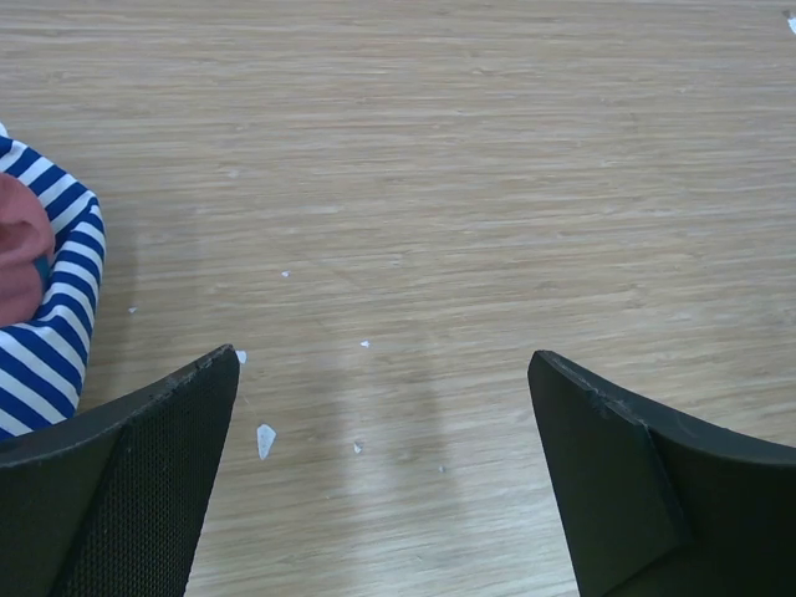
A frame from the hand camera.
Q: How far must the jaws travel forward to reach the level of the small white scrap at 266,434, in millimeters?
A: 24 millimeters
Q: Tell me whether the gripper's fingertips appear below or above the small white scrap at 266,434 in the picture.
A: Above
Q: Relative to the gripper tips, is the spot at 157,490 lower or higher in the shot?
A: Lower
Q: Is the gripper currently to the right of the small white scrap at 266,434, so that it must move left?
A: Yes
